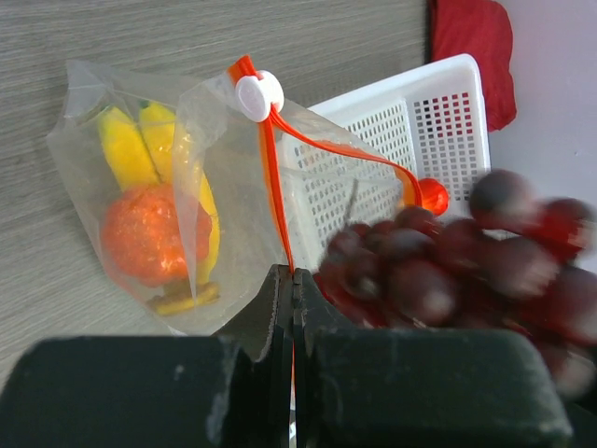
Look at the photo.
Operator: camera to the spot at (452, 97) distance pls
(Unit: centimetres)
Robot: 52.1
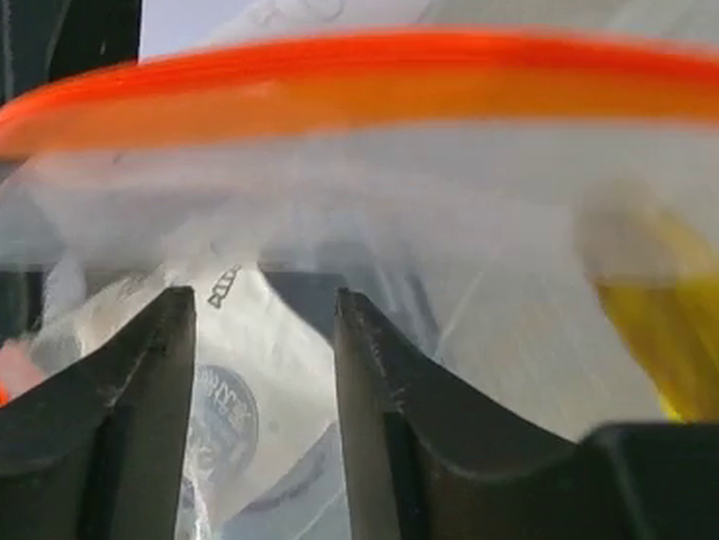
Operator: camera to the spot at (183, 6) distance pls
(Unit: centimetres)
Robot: 70.6
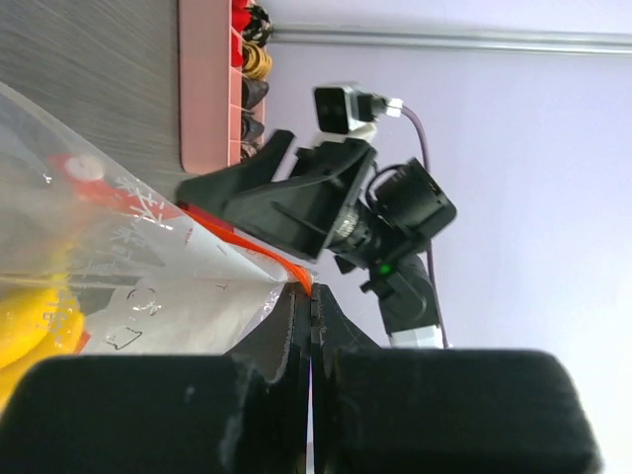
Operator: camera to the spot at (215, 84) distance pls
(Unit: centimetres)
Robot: 57.9
